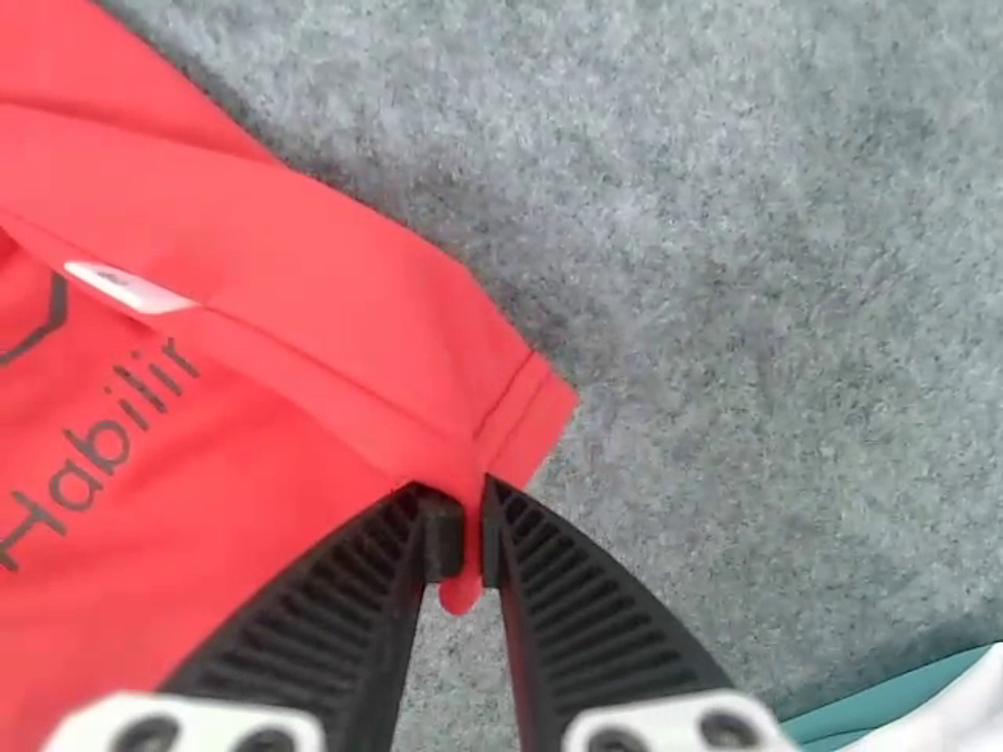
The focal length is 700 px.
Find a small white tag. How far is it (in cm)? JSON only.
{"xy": [137, 293], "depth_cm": 15.1}
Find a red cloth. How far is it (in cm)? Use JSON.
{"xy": [182, 447], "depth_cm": 17.8}
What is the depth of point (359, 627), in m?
0.091
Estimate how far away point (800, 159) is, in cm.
19.3
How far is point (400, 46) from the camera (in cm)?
17.4
